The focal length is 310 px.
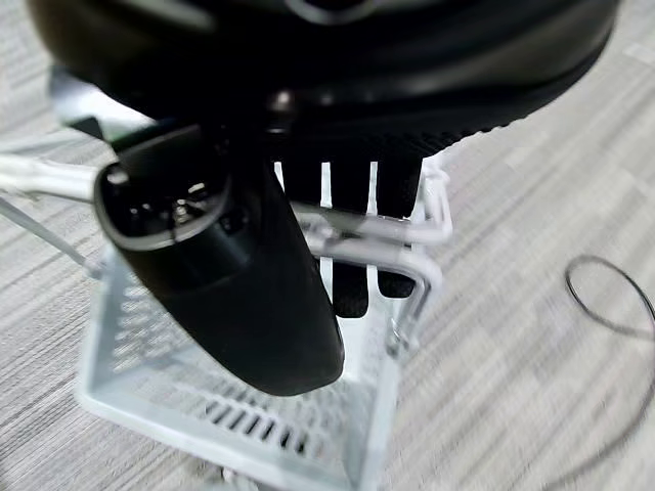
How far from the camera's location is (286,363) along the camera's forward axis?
0.090 meters

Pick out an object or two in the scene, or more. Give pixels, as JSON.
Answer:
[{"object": "handle", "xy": [358, 230]}]

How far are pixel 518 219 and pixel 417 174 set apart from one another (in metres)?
0.757

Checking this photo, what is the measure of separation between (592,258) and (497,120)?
0.813 meters

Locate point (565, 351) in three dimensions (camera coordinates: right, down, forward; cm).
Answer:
(45.0, 18.2, 57.6)

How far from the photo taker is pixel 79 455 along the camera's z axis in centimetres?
55.1

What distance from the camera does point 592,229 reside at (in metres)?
0.699

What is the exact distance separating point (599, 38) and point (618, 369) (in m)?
0.741

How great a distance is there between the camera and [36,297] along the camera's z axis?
2.382 feet

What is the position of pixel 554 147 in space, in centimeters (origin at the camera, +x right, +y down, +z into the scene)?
(61.7, -29.1, 83.0)

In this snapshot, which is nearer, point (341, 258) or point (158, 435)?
point (341, 258)

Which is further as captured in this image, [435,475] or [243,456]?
[435,475]

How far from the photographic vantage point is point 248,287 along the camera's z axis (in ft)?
0.217

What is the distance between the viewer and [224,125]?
55 mm

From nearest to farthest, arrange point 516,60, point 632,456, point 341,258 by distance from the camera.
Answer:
point 516,60 → point 341,258 → point 632,456

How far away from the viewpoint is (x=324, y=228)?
0.104m

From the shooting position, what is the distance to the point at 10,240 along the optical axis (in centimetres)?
82.3

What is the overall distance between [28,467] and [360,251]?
812mm
